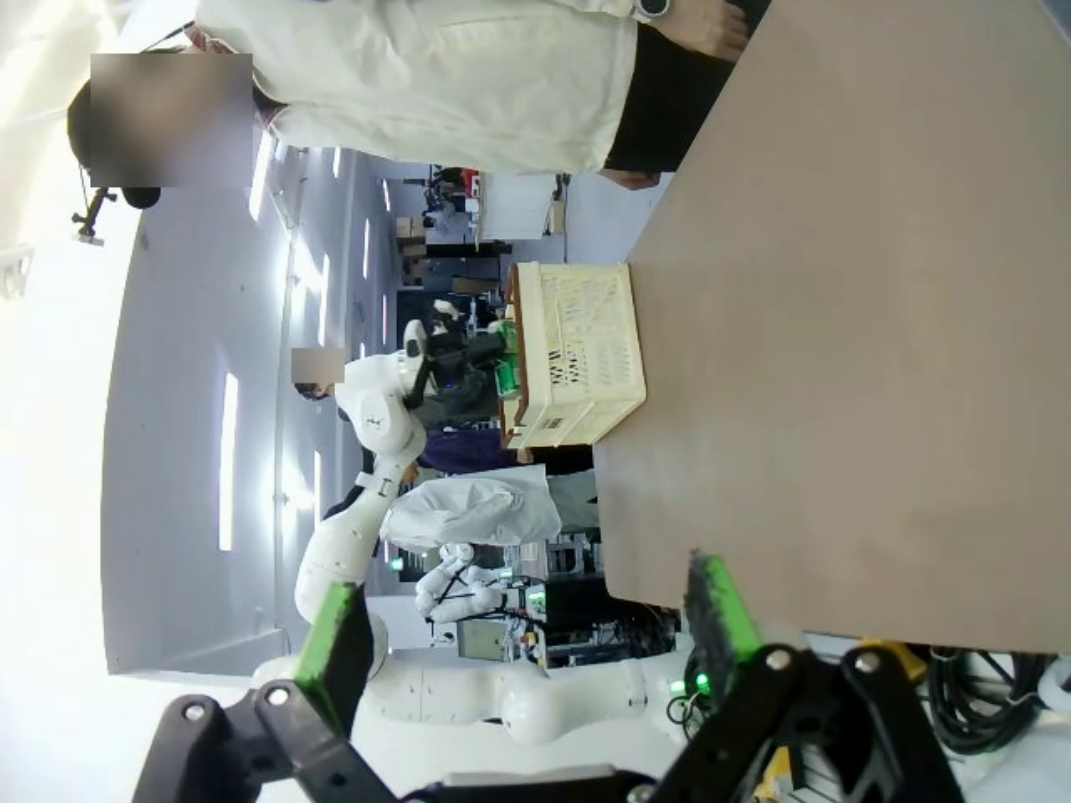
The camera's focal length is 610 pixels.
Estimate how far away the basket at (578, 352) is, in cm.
100.6
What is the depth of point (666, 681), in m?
0.996
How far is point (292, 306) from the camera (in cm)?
447.5
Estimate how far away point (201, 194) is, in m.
2.903
